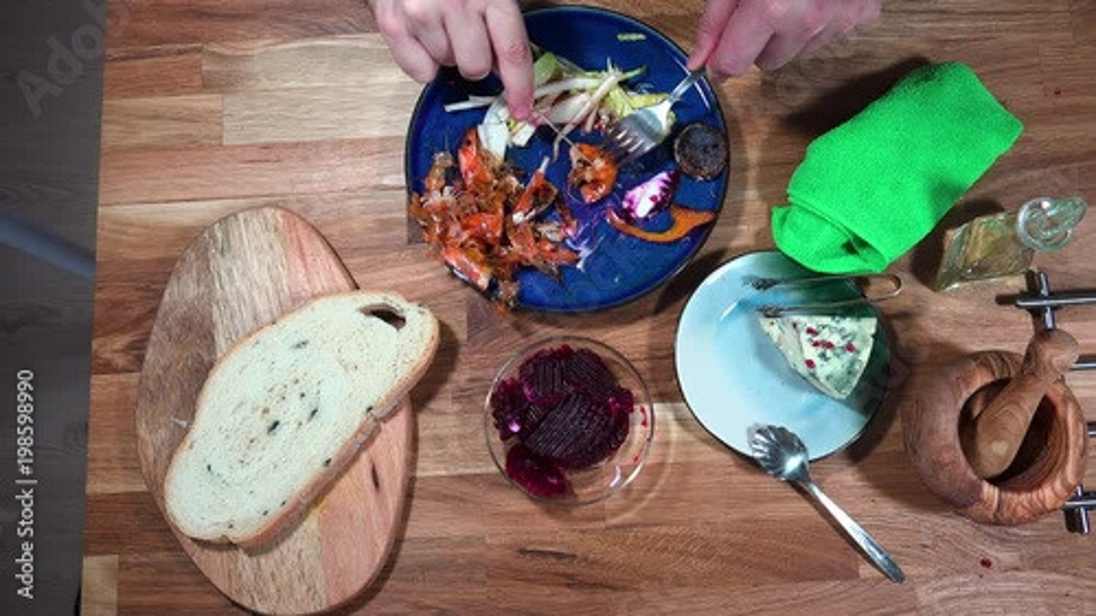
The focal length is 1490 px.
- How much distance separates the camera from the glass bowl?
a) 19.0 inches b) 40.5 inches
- b
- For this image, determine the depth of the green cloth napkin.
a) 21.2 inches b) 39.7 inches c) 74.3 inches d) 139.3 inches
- b
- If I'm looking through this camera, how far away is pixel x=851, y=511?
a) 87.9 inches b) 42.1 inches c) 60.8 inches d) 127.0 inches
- b
